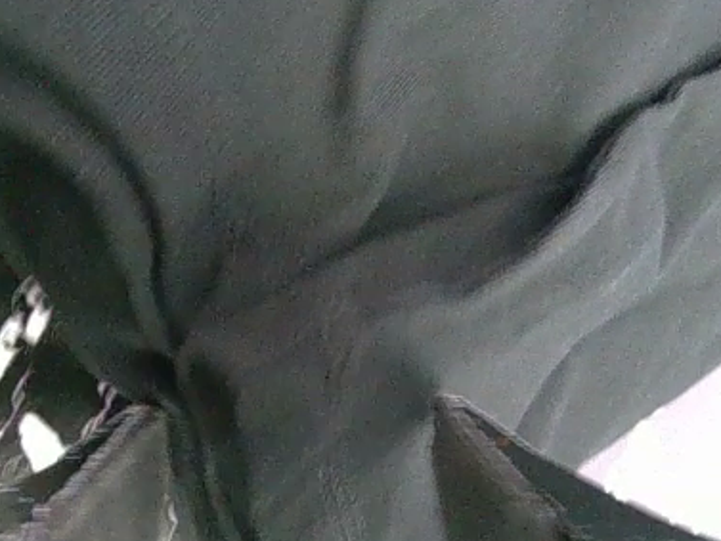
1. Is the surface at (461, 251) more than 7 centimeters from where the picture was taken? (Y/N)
Y.
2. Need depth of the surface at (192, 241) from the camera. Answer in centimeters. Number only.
13.8
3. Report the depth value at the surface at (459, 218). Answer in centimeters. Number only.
16.1
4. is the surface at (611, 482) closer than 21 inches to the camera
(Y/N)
Y.
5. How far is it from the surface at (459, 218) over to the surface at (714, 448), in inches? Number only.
7.8
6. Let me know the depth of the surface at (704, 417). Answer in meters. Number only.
0.288
